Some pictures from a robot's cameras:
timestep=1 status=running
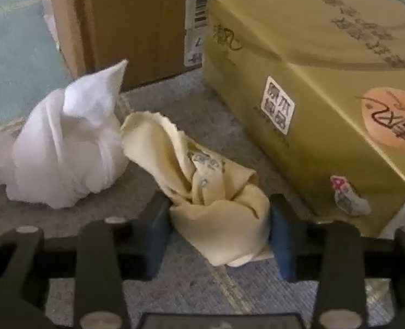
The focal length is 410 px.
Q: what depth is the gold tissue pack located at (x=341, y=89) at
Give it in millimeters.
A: 135 millimeters
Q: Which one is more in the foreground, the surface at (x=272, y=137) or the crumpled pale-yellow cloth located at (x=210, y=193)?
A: the crumpled pale-yellow cloth located at (x=210, y=193)
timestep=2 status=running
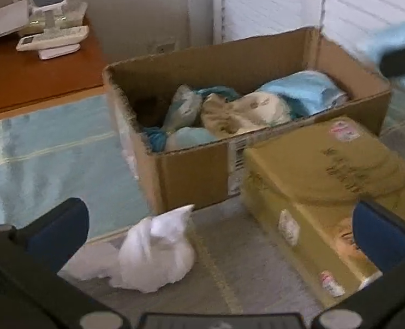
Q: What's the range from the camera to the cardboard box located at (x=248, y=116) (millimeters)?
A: 354 millimeters
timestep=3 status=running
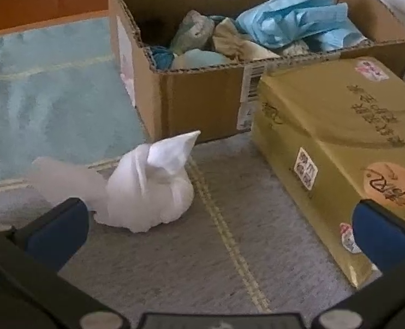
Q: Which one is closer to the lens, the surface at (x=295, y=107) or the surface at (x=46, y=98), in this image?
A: the surface at (x=295, y=107)
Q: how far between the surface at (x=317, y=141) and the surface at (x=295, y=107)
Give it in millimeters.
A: 27 millimeters
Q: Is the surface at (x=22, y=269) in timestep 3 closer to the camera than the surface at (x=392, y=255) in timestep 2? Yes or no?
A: yes
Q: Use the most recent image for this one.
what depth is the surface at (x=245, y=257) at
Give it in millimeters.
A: 222 millimeters
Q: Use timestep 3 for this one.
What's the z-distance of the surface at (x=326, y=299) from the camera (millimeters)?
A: 202 millimeters
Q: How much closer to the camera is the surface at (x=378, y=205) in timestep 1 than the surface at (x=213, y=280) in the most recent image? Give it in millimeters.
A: 82 millimeters
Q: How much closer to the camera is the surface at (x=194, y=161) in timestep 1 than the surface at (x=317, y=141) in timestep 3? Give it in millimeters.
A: 67 millimeters
